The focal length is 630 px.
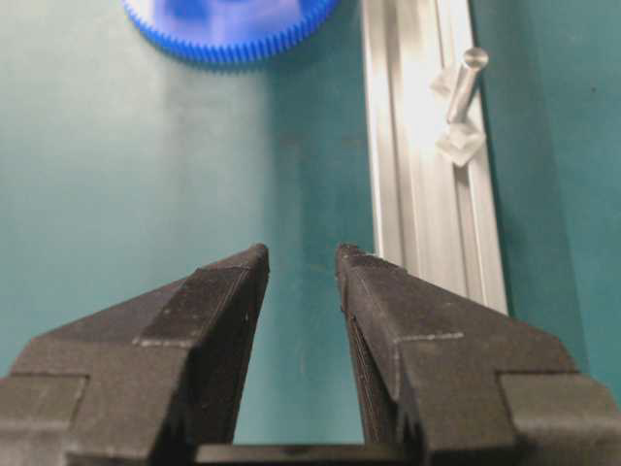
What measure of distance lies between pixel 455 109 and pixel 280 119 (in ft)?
0.337

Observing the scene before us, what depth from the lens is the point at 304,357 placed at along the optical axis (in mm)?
322

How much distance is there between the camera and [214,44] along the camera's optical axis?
0.374m

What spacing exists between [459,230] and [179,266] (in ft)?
0.489

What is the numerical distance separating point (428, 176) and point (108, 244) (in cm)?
17.8

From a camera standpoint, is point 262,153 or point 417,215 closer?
point 417,215

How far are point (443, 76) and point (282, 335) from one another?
0.530 ft

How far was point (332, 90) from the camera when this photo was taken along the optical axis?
372 mm

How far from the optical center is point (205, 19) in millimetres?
378

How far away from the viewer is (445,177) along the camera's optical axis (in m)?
0.329

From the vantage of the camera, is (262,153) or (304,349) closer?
(304,349)

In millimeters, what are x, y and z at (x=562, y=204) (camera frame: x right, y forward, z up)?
(138, 341, 20)

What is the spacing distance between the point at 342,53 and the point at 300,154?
0.071 metres

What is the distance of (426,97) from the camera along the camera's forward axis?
344 mm

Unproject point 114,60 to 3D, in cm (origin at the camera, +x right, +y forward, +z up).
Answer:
(-11.8, 38.8, 11.2)

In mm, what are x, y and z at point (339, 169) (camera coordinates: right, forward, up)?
(18, 355, 41)

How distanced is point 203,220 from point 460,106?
0.149m

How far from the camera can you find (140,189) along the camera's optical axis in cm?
35.8

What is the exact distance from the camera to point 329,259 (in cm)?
33.8

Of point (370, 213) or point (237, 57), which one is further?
point (237, 57)

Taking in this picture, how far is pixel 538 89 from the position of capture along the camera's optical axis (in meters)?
0.364
